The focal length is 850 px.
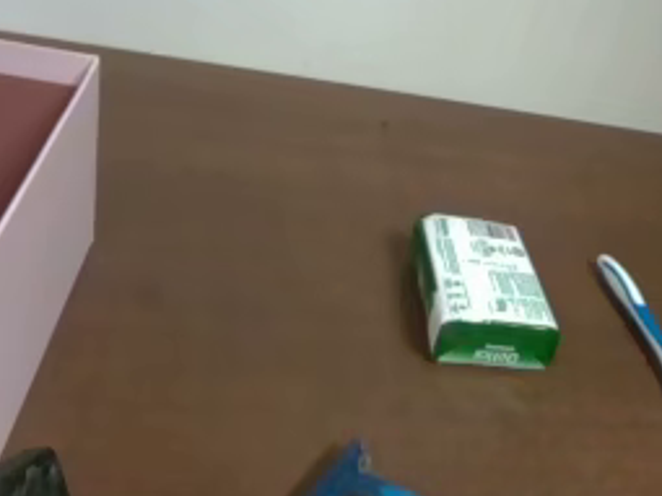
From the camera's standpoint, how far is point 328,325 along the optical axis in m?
0.40

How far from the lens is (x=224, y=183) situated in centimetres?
48.5

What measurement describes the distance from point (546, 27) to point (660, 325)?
274mm

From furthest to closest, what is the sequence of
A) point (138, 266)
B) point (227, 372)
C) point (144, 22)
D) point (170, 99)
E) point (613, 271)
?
point (144, 22) > point (170, 99) > point (613, 271) > point (138, 266) > point (227, 372)

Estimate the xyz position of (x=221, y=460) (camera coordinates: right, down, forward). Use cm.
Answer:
(-3.8, 7.7, 32.3)

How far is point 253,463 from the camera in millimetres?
324

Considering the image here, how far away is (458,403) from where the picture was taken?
367 millimetres

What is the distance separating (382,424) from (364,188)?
19.0 cm

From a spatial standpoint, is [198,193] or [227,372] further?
[198,193]

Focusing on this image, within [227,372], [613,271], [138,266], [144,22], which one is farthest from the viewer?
[144,22]

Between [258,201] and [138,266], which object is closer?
[138,266]

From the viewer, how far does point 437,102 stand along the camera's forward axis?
0.64 metres

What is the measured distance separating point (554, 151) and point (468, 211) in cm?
13.5

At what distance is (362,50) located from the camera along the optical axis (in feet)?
2.03

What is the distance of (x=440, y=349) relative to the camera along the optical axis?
380mm

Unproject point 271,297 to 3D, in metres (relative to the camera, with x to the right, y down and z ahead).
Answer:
(-0.026, 0.023, 0.407)

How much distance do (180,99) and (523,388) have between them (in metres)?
0.30

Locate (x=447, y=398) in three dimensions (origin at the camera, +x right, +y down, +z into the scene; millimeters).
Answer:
(52, 65, 367)

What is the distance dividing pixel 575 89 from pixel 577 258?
215 mm

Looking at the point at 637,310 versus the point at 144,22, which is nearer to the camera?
the point at 637,310

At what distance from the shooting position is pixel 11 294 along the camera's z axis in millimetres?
284

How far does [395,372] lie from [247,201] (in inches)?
5.74

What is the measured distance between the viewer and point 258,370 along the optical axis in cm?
36.6
